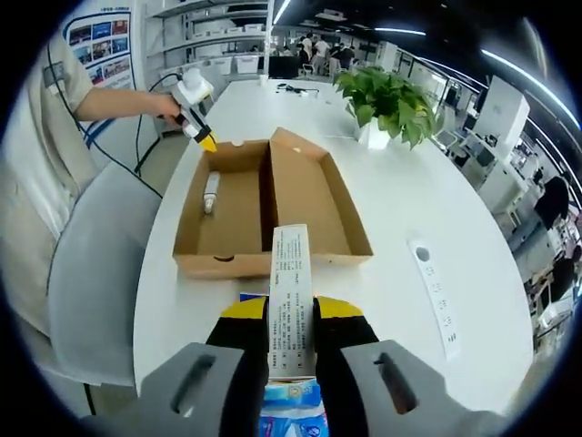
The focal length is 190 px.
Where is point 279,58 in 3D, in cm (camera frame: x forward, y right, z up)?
(203.5, -17.4, 219.6)

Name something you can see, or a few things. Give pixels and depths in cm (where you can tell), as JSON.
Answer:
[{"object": "box", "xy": [268, 205]}, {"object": "table", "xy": [409, 200], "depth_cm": 46.5}, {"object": "long white carton", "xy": [290, 291], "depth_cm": 11.6}]

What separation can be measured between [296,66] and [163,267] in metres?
2.992

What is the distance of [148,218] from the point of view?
1.167 feet

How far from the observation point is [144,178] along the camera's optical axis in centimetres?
154.8

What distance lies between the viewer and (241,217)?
381mm

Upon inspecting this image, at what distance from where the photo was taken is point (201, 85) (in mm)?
294

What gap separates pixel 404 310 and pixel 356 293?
10.4cm

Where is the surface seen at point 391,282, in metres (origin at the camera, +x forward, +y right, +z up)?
(0.312, 0.188, -0.128)

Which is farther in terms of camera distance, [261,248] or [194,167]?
[194,167]

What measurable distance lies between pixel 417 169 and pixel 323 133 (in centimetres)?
38.2

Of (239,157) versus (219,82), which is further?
(219,82)

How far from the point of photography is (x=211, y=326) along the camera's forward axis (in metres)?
0.242

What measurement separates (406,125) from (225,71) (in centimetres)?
225.1

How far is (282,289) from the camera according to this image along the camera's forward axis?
117 mm

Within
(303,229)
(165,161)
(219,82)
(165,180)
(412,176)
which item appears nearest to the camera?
(303,229)

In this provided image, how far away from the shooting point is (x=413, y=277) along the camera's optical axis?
1.046ft

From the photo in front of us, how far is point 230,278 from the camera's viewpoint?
0.290m
